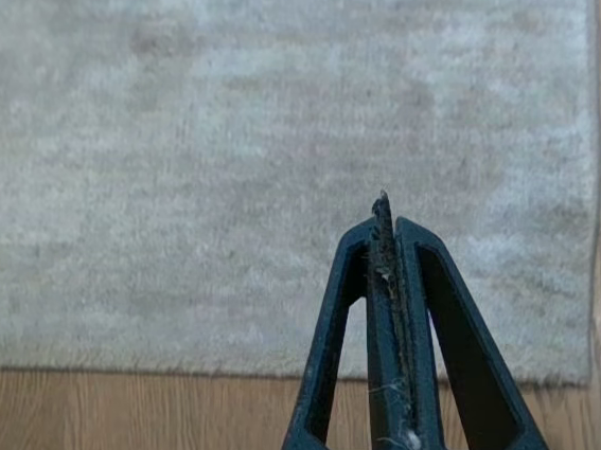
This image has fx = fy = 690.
What depth does the camera see the spot at <169, 66> at?
=> 70.7 centimetres
What is the distance between the camera and the spot at <258, 376>?
=> 63.6 centimetres
Could you estimate how far the spot at <224, 297> is from the camera?
=> 65.0 centimetres
please estimate depth for the spot at <226, 113>
=> 69.0 centimetres
For this image, determine the depth of the spot at <4, 309>.
=> 66.9 centimetres
Any idea how far the spot at <226, 113> is from the spot at <258, 376>?
=> 25.9 centimetres
How far is the spot at <239, 112> from me, looking through this camera?
=> 68.9 centimetres
What's the camera's distance to the spot at <587, 319>?
=> 61.0 centimetres
